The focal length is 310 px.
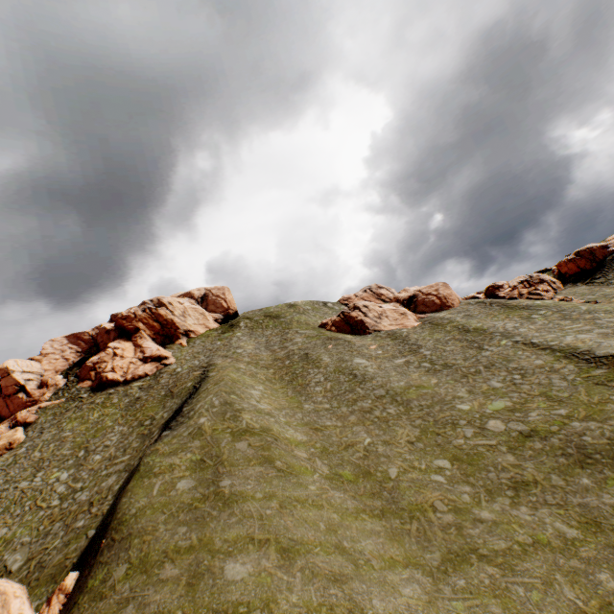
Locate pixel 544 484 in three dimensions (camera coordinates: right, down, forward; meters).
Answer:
(13.70, 10.22, 17.72)

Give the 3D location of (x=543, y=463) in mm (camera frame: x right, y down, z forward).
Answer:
(14684, 9740, 19062)

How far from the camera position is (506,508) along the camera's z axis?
16.9 m

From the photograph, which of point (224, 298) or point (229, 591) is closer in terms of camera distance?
point (229, 591)

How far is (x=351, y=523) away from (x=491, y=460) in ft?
34.7

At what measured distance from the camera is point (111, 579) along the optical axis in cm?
1462

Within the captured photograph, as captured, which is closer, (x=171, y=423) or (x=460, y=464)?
(x=460, y=464)

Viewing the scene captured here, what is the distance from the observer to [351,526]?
16578 millimetres

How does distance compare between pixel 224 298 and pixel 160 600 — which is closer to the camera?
pixel 160 600

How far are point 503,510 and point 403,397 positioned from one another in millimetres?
13241

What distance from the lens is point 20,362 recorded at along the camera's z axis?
172ft

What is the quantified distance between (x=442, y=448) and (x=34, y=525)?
113 feet

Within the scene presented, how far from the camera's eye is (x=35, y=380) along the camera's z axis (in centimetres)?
5206

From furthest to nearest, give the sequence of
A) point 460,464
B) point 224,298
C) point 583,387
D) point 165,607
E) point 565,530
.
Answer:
point 224,298
point 583,387
point 460,464
point 565,530
point 165,607

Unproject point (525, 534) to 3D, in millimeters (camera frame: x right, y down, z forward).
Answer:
(10870, 11347, 15289)

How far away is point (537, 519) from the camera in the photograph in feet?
52.1

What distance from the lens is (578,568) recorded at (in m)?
13.3

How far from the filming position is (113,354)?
54219 millimetres

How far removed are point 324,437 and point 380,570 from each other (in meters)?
11.7

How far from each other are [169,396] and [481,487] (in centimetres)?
3719

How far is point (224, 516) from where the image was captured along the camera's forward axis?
16.6 meters

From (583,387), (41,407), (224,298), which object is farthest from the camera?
(224,298)

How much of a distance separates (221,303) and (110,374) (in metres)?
28.4
